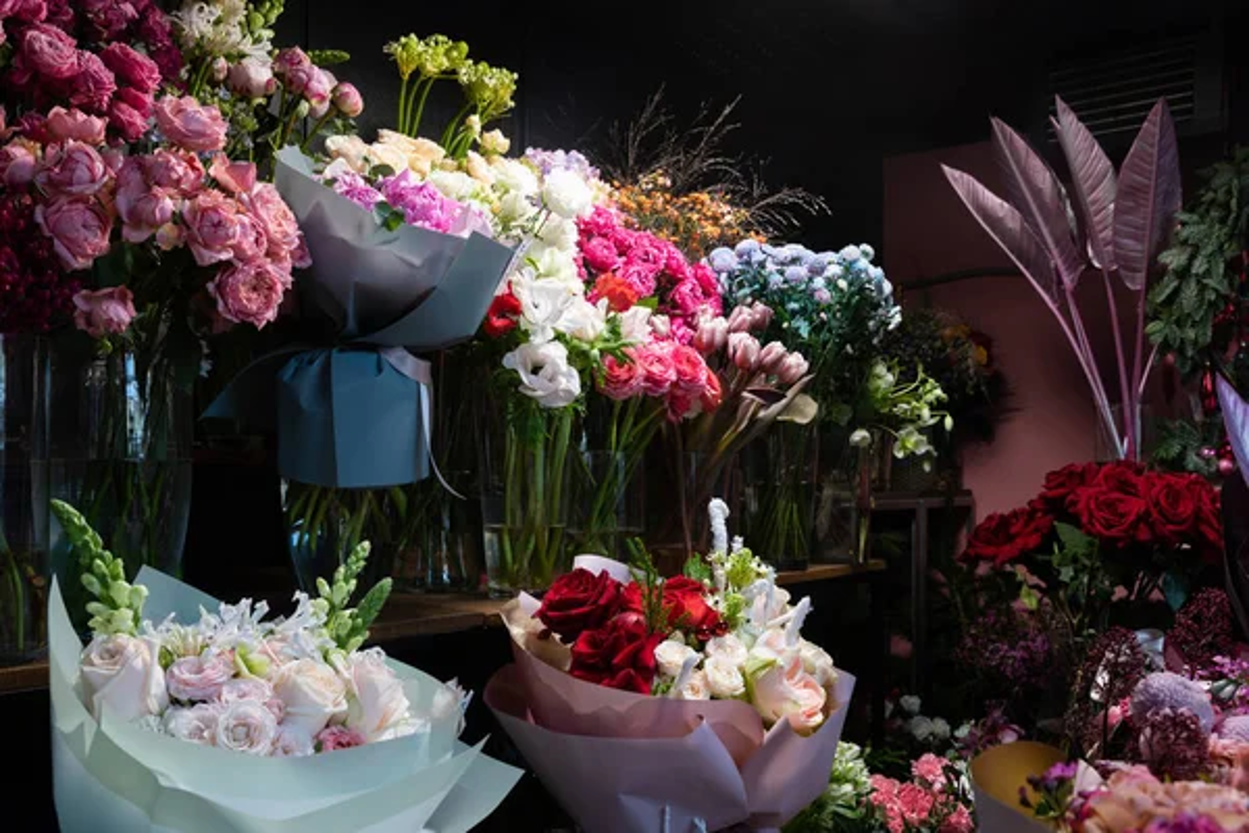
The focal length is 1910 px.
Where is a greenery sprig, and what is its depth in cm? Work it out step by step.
Pixel: (103, 577)
Edges: (59, 500), (132, 634)
Size in pixels = sqrt((132 - 59)^2 + (634 - 500)^2) = 153 px
Real size ≈ 16.3 cm
Distance = focal length * real size / size in pixels = 1910 * 16.3 / 153 = 203.5 cm
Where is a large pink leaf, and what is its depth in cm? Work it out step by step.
Pixel: (1148, 196)
Edges: (1131, 288), (1164, 98)
Size in pixels = sqrt((1164 - 1131)^2 + (288 - 98)^2) = 193 px
Real size ≈ 38.8 cm
Distance = focal length * real size / size in pixels = 1910 * 38.8 / 193 = 384.0 cm
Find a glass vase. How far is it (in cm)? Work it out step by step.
Pixel: (119, 459)
Edges: (84, 632), (117, 350)
Size in pixels = sqrt((117 - 84)^2 + (632 - 350)^2) = 284 px
Real size ≈ 33.0 cm
Distance = focal length * real size / size in pixels = 1910 * 33.0 / 284 = 221.9 cm
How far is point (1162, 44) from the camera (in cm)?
429.0
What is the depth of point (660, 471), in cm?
281.5
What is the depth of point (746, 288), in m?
2.945
